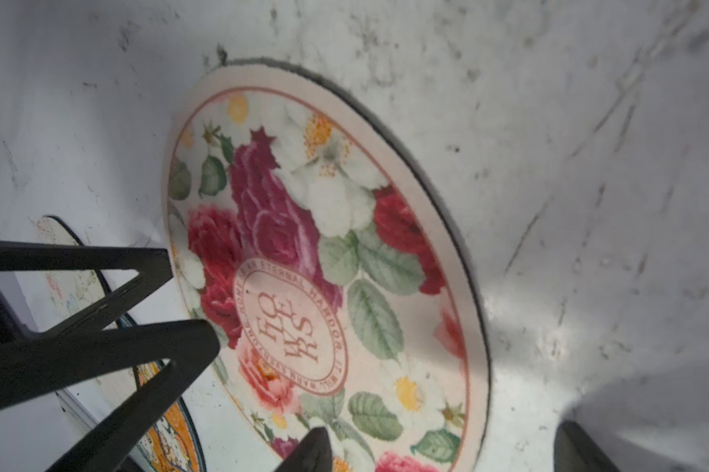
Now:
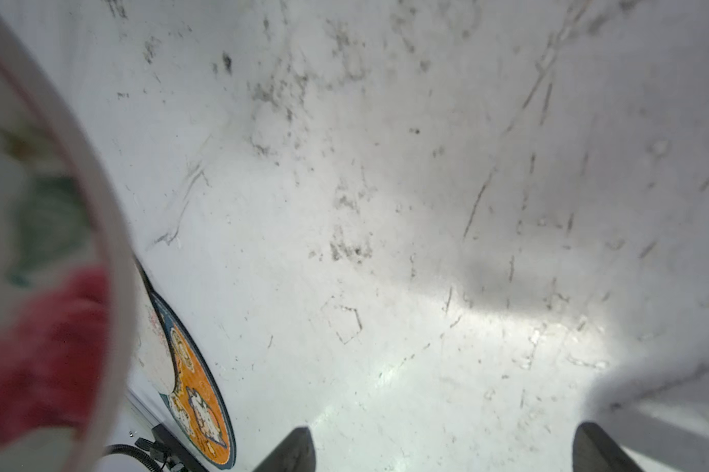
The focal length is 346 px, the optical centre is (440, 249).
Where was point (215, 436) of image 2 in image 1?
[182, 465]
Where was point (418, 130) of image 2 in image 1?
[458, 149]
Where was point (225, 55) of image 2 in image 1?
[220, 48]
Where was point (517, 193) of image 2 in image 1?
[577, 227]
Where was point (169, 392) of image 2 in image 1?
hidden
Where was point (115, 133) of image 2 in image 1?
[78, 127]
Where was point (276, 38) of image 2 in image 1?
[286, 31]
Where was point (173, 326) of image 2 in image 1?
hidden
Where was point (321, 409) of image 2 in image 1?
hidden
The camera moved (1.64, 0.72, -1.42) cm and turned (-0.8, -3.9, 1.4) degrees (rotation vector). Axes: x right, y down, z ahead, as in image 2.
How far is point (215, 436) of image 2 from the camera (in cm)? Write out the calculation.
In image 1: (182, 465)
Lens distortion: small, but non-square pixels can throw off triangulation
Depth by eye ≈ 30.9 cm
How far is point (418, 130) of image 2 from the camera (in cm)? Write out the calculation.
In image 1: (458, 149)
Lens distortion: small, but non-square pixels can throw off triangulation
Depth by eye ≈ 10.2 cm
